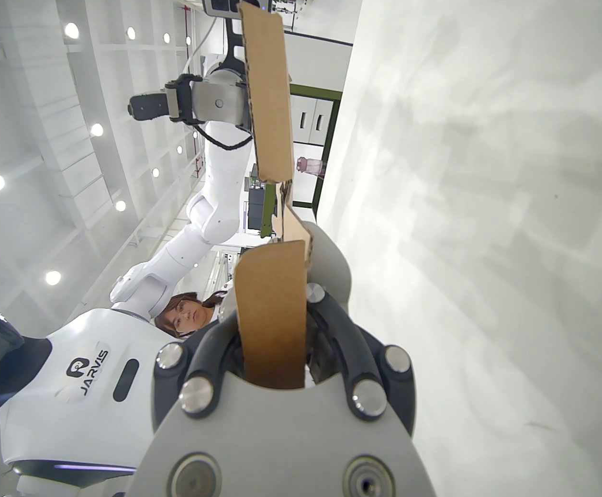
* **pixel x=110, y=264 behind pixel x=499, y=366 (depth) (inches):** 162.3
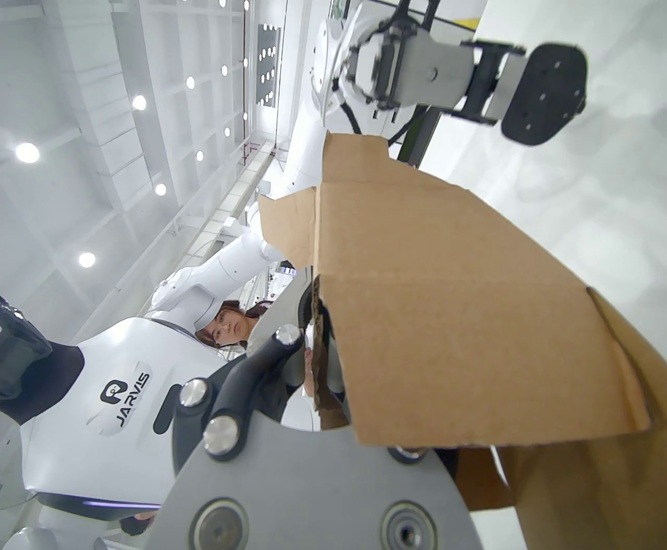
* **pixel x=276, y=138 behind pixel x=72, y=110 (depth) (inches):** 117.8
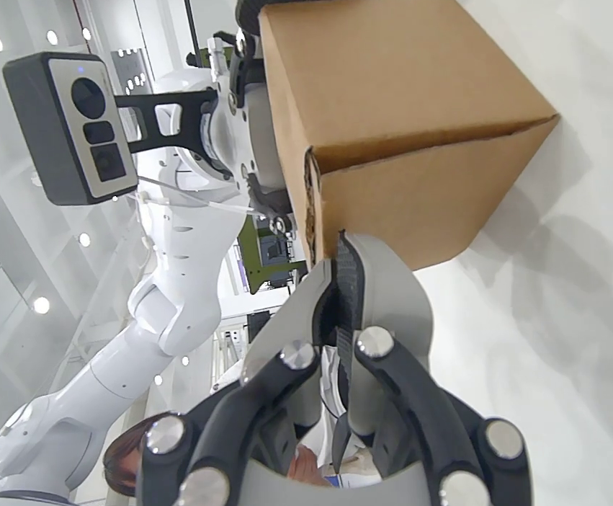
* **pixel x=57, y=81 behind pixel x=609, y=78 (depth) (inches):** 3.3
